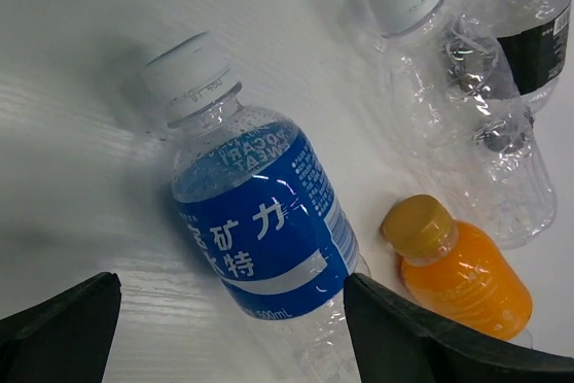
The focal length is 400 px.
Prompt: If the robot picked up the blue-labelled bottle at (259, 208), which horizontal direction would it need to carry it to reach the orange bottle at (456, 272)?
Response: Right

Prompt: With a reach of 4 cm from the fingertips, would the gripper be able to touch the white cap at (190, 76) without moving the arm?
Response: Nope

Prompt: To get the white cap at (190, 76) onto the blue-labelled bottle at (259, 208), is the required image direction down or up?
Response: Down

